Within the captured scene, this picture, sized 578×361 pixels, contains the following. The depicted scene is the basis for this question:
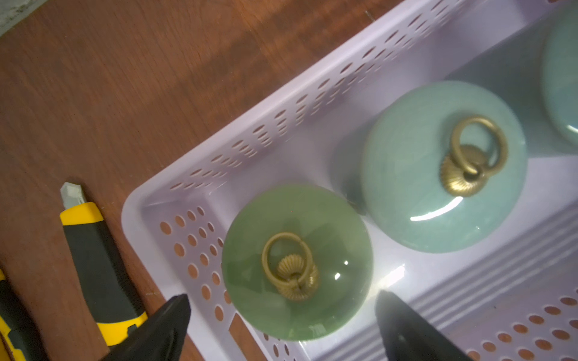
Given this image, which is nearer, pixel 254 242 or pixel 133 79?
pixel 254 242

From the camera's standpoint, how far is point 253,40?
183 mm

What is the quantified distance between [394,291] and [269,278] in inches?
6.22

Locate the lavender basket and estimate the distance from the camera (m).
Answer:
(250,125), 0.108 m

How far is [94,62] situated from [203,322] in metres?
0.234

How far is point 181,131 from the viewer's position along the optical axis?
190mm

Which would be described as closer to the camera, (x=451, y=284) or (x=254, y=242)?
(x=254, y=242)

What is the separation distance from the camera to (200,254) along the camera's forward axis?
147mm

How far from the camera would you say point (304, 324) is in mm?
107

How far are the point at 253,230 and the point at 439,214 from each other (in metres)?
0.091

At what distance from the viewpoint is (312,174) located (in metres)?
0.188

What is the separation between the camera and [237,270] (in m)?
0.105

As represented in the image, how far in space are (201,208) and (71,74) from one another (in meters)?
0.172

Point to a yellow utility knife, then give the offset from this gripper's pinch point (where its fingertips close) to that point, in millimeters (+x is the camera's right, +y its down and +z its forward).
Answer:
(96, 259), offset (-173, 14, 90)

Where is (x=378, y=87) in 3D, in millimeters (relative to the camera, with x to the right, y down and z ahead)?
(84, -81, 180)

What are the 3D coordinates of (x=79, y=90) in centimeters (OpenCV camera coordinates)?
(-19.3, -8.2, 19.0)

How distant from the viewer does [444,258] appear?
19.0cm

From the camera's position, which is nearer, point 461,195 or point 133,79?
point 461,195

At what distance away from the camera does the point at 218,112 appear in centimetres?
18.9
